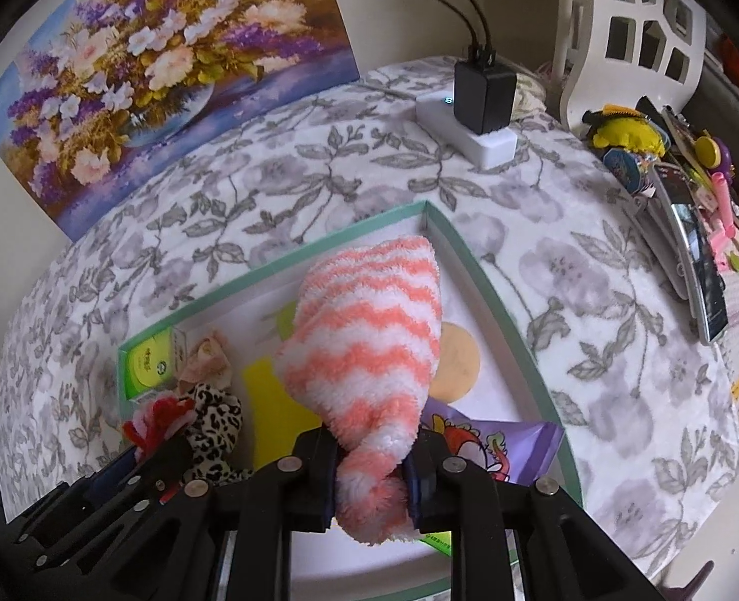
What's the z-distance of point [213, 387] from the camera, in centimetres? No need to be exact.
I'd say 17 centimetres.
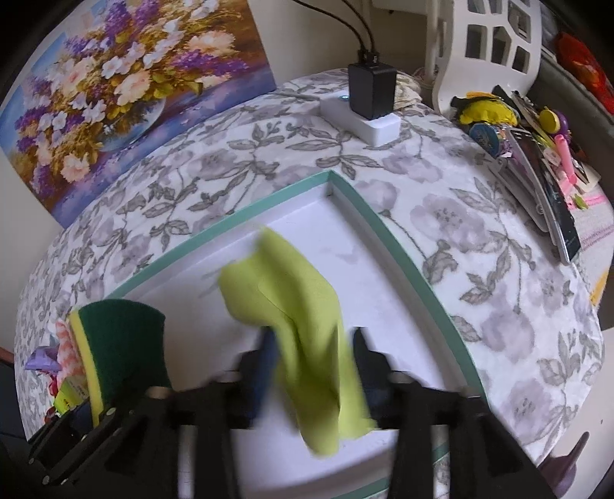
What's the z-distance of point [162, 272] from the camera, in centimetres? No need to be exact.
I'd say 20 centimetres.
